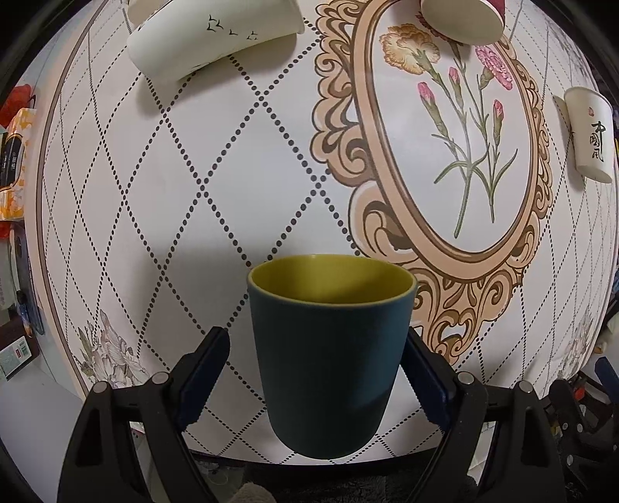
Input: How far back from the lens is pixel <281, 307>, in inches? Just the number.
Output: 2.7
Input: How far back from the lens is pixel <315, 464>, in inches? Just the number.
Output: 6.3
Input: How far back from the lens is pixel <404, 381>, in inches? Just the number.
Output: 5.5
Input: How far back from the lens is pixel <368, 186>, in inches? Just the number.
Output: 4.6
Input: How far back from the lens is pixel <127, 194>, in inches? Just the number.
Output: 4.6
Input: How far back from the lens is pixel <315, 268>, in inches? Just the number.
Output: 4.5
